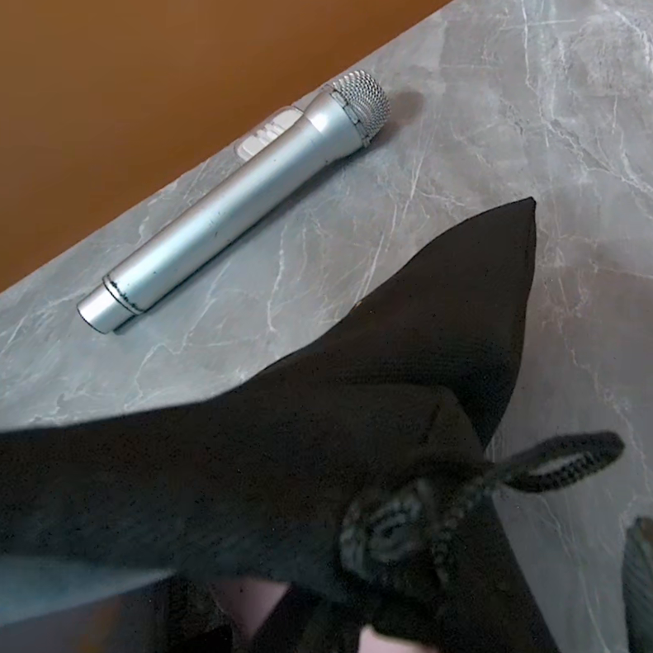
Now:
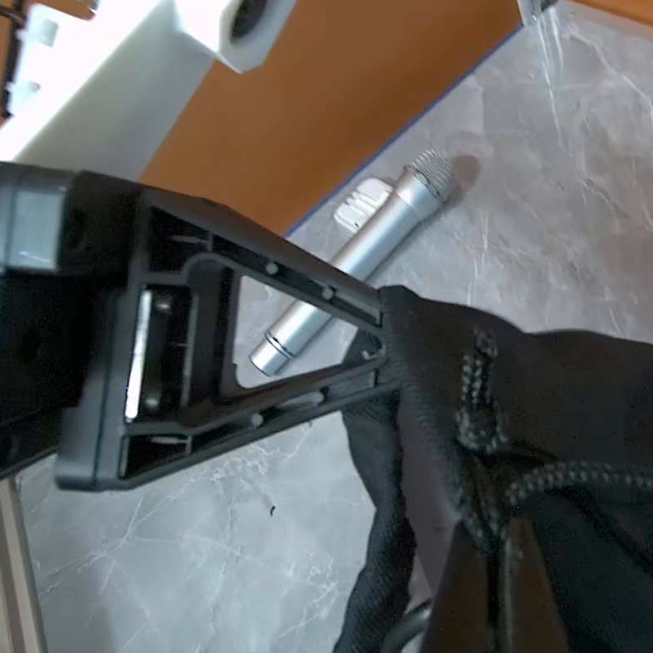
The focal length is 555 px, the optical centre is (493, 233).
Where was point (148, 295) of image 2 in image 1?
moved
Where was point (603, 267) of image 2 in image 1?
[558, 224]
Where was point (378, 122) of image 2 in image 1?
[321, 57]
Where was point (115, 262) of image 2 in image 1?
moved
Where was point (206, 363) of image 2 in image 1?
moved
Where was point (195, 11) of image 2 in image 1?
moved
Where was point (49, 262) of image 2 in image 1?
out of view
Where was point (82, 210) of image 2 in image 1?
moved
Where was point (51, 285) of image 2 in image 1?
moved
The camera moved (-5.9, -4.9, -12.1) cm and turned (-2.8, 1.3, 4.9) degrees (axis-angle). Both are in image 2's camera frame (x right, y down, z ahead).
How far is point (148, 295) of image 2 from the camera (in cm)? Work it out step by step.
Match in image 1: it moved, so can't triangulate
Depth by eye: about 12.8 cm
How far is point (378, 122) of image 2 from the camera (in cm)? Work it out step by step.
Match in image 1: (321, 57)
Lens distortion: small, but non-square pixels can throw off triangulation
Depth by eye: about 64.7 cm
